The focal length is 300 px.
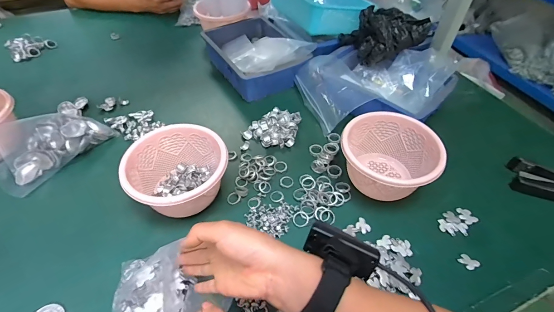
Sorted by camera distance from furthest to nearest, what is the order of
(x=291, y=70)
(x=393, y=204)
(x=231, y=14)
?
1. (x=231, y=14)
2. (x=291, y=70)
3. (x=393, y=204)

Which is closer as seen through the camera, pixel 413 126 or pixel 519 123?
pixel 413 126

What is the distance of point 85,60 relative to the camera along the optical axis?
0.776 metres

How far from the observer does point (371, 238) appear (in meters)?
0.450

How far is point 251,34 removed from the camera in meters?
0.801

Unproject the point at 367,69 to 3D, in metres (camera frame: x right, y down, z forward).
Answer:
(0.206, -0.197, 0.685)

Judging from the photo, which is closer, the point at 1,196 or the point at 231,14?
the point at 1,196

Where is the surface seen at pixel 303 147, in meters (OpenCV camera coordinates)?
(0.052, -0.016, 0.576)

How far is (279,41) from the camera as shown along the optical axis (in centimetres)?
67.4

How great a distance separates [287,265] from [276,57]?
1.580 feet

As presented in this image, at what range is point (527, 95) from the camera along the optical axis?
2.202 metres

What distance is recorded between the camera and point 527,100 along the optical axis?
2.205 metres

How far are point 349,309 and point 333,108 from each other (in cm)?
40.3

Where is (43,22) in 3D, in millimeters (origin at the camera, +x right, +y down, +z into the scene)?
(-716, -408, 916)

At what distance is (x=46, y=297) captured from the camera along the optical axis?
1.306ft

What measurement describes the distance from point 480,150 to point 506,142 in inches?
1.94

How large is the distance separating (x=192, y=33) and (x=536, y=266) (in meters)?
0.908

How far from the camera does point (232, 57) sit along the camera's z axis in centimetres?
71.9

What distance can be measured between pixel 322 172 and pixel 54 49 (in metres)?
0.797

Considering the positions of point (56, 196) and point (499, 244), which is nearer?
point (499, 244)

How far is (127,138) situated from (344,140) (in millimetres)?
417

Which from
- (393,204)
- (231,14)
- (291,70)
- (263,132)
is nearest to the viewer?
(393,204)

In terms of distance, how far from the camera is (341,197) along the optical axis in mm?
489
